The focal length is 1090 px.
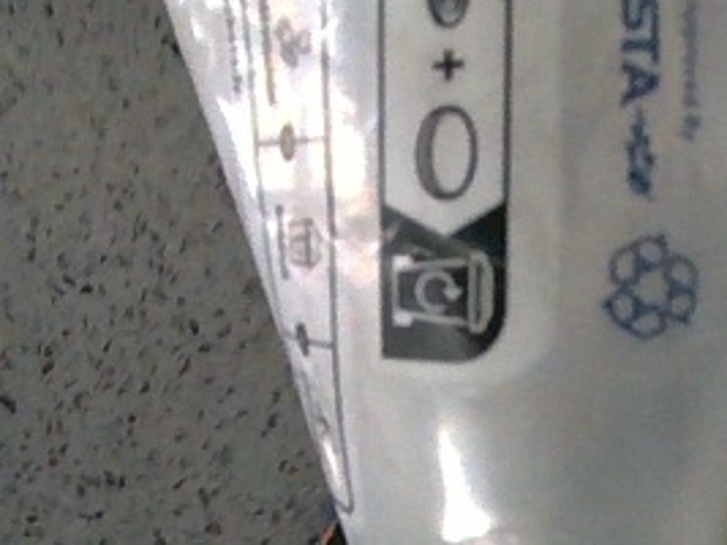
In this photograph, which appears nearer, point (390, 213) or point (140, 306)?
point (390, 213)

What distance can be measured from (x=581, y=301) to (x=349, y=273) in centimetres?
1.3

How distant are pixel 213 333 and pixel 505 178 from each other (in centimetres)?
14.6

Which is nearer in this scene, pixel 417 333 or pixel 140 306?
pixel 417 333

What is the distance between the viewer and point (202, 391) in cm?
19.8

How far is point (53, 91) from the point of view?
0.203 m

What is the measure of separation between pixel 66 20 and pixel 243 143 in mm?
151

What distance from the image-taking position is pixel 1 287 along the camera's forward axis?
203 millimetres

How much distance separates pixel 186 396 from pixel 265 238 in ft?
0.453

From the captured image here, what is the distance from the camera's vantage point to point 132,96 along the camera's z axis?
20.0 cm

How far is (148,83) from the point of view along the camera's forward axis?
0.200 metres

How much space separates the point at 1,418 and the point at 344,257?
160 mm

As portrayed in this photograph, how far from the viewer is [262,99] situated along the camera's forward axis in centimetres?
6.3

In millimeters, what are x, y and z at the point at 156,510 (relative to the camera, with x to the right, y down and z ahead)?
(-38, 44, 199)

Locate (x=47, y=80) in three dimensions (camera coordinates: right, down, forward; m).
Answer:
(-0.059, -0.036, 0.203)

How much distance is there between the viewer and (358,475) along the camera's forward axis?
0.064 meters

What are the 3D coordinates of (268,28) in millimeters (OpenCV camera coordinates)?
(-5, -14, 62)

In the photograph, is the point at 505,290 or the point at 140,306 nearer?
the point at 505,290

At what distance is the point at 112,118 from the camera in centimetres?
20.1

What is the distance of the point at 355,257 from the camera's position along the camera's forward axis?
61 millimetres
